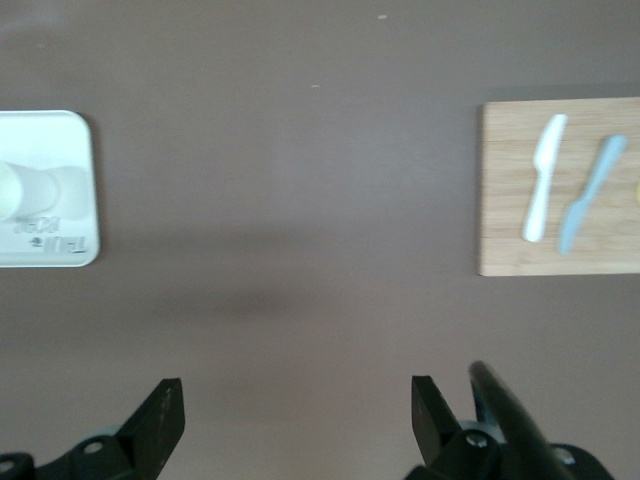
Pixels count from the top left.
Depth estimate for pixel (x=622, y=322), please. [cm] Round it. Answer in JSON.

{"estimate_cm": 56}

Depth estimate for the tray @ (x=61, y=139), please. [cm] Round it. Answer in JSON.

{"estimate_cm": 54}

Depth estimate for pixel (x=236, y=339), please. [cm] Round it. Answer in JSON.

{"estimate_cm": 58}

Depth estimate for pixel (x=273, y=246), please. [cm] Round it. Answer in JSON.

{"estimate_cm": 56}

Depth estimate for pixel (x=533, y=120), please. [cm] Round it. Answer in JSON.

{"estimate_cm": 51}

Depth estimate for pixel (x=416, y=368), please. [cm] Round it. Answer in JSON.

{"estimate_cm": 58}

